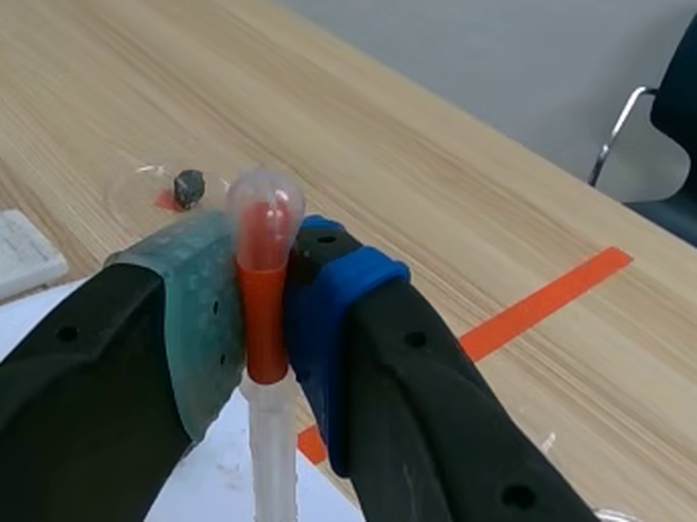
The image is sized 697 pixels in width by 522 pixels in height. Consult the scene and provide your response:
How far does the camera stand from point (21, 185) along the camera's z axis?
0.528 meters

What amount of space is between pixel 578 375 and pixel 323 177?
0.794ft

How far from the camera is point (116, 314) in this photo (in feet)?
0.293

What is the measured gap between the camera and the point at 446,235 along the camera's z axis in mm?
577

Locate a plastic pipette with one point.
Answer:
(270, 480)

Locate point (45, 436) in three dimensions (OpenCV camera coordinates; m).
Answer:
(-0.029, 0.017, 0.076)

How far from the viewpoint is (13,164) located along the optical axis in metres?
0.543

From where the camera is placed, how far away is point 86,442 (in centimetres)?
8.3

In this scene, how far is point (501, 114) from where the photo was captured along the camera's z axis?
1.279 meters

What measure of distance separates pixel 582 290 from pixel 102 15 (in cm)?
52.8

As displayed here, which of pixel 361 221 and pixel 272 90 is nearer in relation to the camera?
pixel 361 221

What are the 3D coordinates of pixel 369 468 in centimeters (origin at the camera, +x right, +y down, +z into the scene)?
(0.2, 2.4, 9.3)

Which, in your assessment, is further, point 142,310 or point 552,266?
point 552,266

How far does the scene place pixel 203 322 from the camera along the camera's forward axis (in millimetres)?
106

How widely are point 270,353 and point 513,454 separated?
0.053m

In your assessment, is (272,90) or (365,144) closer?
(365,144)

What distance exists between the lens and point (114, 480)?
0.292 feet

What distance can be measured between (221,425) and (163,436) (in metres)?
0.311
